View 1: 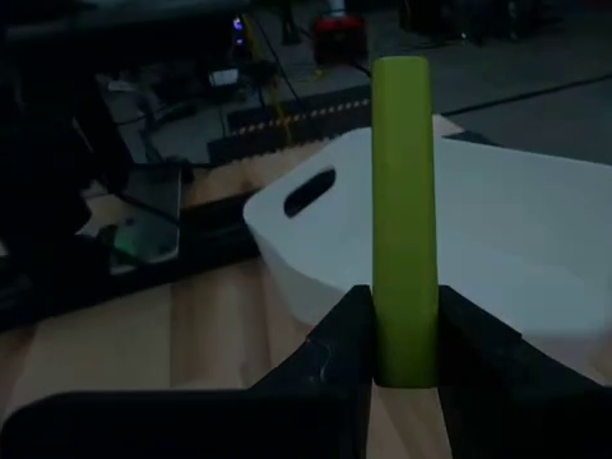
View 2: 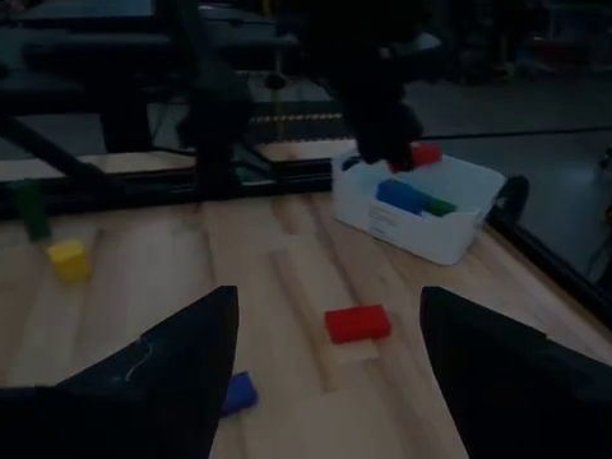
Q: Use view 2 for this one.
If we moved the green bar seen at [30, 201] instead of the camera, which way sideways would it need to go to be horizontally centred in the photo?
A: Right
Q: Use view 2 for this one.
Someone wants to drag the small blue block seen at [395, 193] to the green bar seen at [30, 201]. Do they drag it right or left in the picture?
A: Left
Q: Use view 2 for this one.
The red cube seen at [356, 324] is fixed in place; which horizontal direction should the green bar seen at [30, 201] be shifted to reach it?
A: Right
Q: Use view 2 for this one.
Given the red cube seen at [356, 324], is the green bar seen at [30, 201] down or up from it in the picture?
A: Up
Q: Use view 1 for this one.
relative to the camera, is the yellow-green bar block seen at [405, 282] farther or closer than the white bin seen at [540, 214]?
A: Closer
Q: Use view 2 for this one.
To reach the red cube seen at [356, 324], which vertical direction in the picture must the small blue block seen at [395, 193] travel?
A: Down
